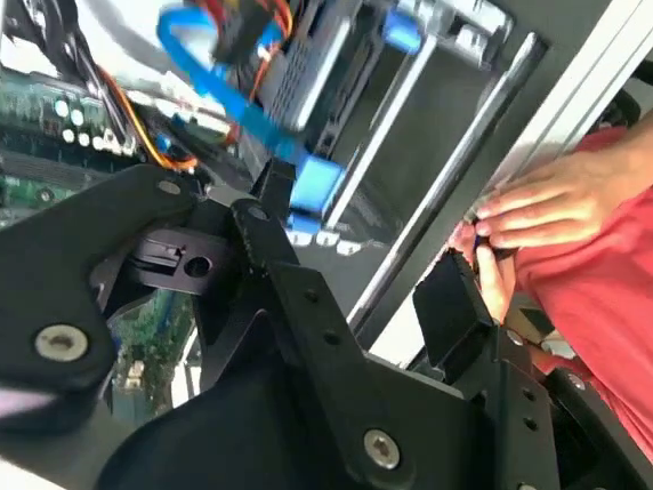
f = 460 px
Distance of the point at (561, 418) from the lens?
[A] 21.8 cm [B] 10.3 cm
[B] 10.3 cm
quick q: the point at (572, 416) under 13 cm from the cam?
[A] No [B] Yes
[B] Yes
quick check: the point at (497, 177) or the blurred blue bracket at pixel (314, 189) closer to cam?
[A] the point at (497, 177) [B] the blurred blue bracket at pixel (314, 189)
[B] the blurred blue bracket at pixel (314, 189)
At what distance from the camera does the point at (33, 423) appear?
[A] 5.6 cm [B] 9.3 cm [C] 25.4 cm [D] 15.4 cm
[A] 5.6 cm
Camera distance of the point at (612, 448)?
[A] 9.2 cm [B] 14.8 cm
[A] 9.2 cm
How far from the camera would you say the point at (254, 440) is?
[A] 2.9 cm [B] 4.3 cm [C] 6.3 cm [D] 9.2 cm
[C] 6.3 cm
